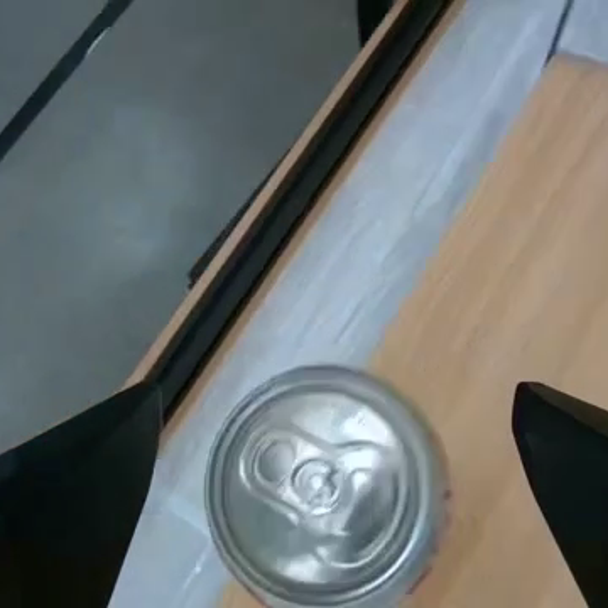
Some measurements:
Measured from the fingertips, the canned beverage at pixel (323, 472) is 0.03 m away.
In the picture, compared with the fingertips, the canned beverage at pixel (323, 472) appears lower.
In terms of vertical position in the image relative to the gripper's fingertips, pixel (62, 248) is further up.
